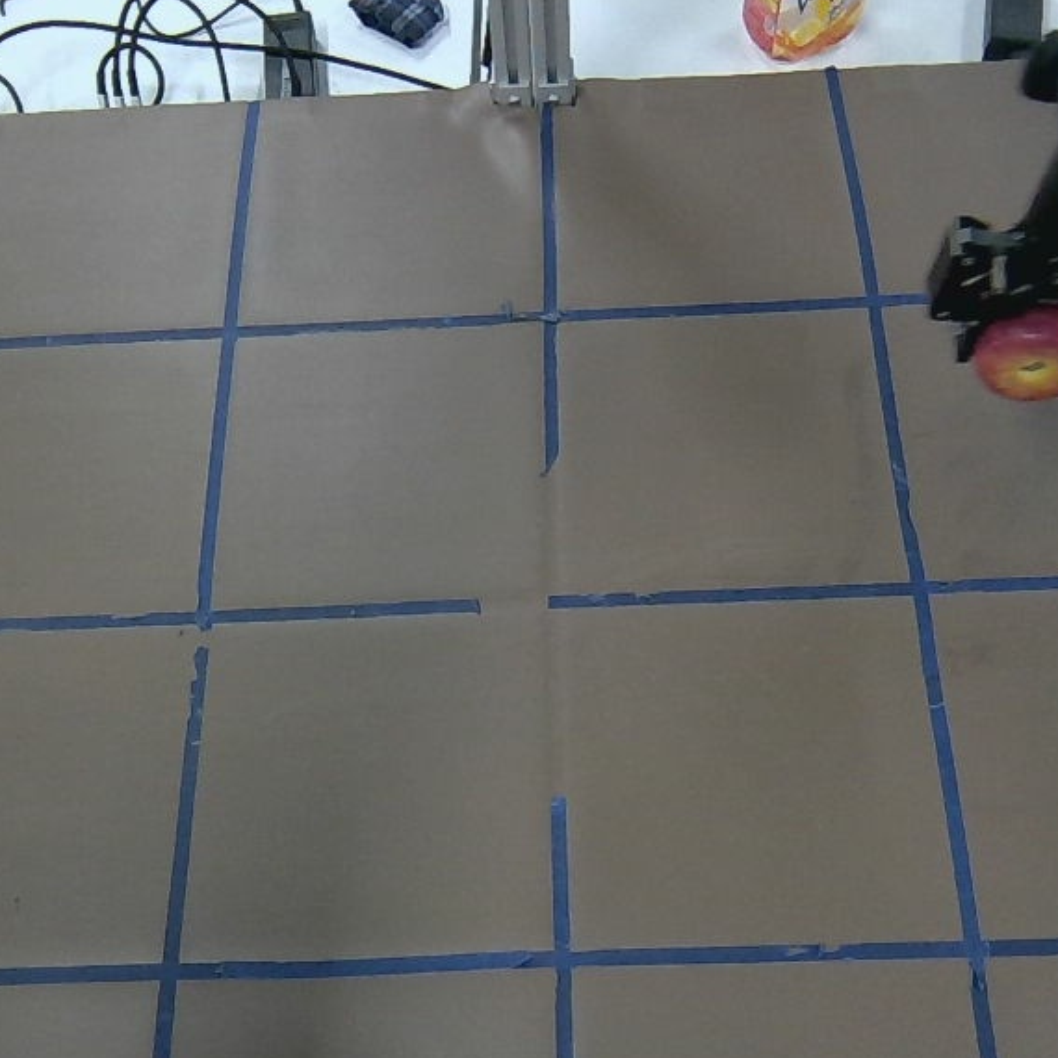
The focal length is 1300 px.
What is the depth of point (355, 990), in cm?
78.3
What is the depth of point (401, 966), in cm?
79.0
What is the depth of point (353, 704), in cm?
86.4
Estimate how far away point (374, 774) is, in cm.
83.8
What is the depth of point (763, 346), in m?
0.95
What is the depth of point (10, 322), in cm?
100.9
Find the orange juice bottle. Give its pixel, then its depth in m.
(793, 6), 1.166 m
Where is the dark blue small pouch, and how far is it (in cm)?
(407, 13), 120.6 cm
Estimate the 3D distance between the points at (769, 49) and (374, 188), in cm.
39.8
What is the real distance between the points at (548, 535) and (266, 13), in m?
0.64
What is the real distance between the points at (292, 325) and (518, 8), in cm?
29.5
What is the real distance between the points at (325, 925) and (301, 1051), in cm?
7.5
